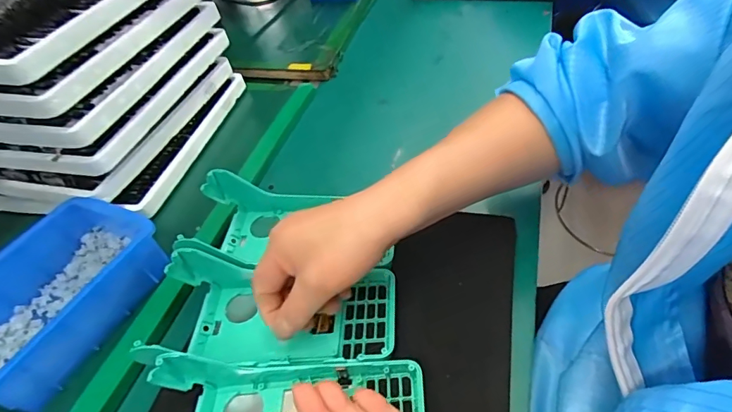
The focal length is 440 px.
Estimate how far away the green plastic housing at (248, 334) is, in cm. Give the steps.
Edges: (166, 273), (394, 311)
Actual size ≈ 17.4 cm
Size in the image = √((394 - 166)² + (311 - 273)²) = 231 px
Depth = focal length · actual size / size in the image = 440 · 17.4 / 231 = 33.1 cm
